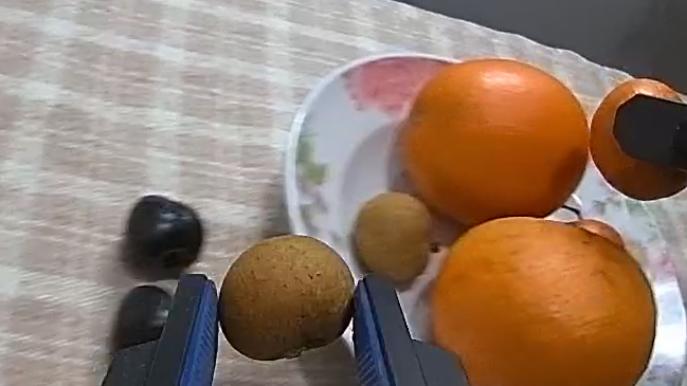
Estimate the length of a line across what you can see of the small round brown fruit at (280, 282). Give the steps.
Real size ≈ 2.3 cm
Edge pixels: (268, 239), (301, 353)
Size in the image = √((301 - 268)² + (353 - 239)²) = 119 px
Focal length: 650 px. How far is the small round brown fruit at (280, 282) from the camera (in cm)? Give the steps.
Depth = focal length × real size / size in the image = 650 × 2.3 / 119 = 12.6 cm
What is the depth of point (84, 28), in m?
0.260
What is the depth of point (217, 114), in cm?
25.5
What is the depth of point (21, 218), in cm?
19.2
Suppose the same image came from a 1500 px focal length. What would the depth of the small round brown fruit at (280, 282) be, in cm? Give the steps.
Depth = focal length × real size / size in the image = 1500 × 2.3 / 119 = 29.0 cm
